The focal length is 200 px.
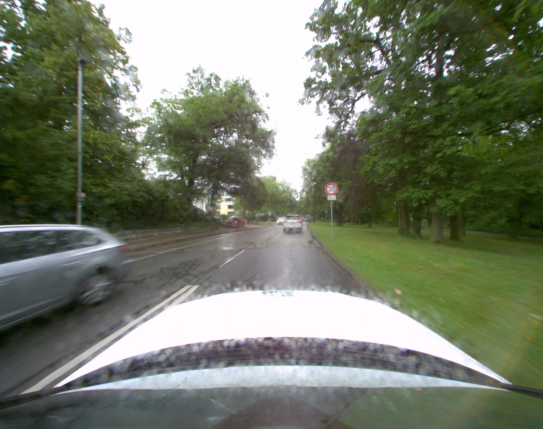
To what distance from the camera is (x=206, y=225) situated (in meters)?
22.0

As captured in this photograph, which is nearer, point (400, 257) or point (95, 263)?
point (95, 263)

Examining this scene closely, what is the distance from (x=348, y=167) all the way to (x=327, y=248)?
8.97m

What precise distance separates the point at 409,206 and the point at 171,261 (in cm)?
1586

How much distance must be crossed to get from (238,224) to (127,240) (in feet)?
74.7

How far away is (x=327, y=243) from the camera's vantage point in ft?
31.9

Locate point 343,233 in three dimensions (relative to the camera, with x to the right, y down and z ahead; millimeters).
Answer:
(4986, 1449, 14828)

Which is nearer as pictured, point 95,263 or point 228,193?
point 95,263

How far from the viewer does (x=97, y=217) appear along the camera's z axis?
1106 cm

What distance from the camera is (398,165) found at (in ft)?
33.7

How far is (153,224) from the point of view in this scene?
577 inches

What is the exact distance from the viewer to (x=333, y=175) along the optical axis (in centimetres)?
3120

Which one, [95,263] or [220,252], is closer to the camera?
[95,263]

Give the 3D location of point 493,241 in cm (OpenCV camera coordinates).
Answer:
(1548, 198, 1441)

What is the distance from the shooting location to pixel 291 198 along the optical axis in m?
69.9

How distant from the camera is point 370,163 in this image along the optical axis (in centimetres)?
1166

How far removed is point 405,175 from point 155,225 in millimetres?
18057

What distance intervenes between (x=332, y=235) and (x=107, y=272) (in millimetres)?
11943

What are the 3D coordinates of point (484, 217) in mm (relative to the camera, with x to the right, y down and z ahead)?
(26848, 584, 26092)

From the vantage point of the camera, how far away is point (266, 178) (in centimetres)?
7923

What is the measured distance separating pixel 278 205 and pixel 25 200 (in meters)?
67.9

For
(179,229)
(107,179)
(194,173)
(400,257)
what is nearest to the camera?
(400,257)

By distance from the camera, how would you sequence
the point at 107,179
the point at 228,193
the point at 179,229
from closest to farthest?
the point at 107,179 < the point at 179,229 < the point at 228,193
